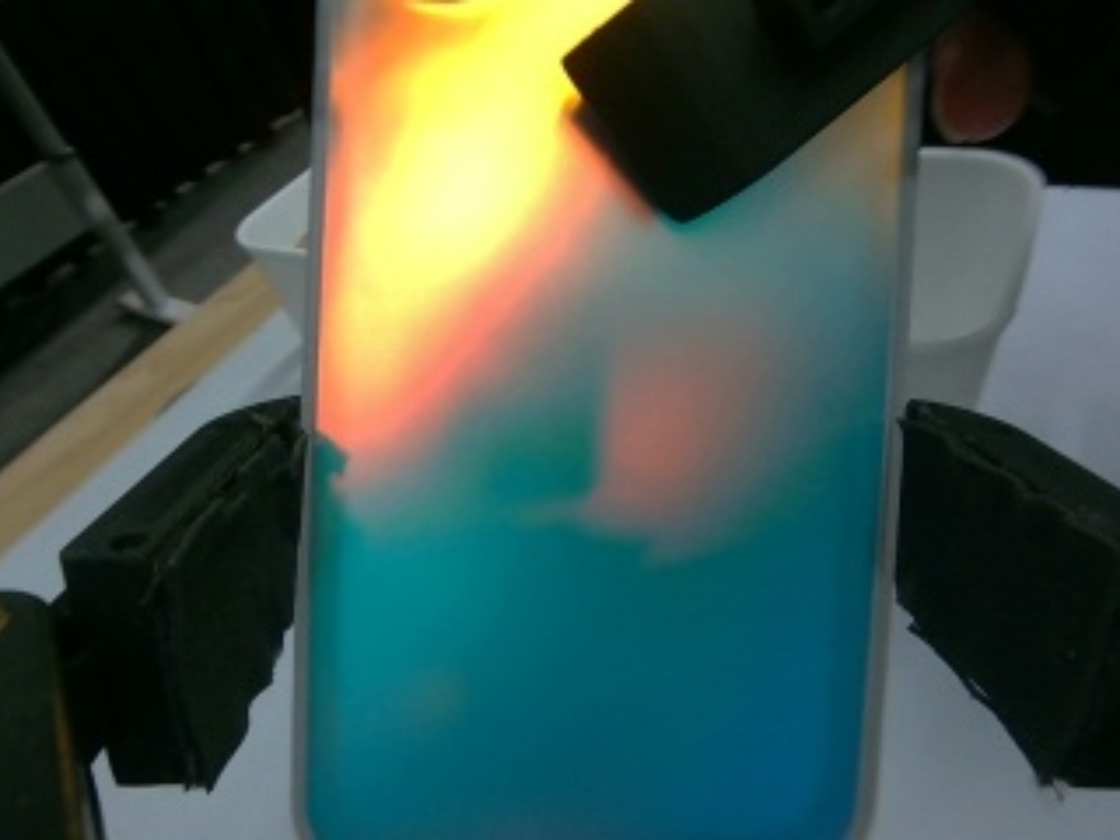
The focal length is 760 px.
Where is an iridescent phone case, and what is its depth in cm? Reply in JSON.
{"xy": [596, 372], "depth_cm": 8.2}
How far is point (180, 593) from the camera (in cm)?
6.4
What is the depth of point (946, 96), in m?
0.131
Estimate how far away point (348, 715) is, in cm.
8.3
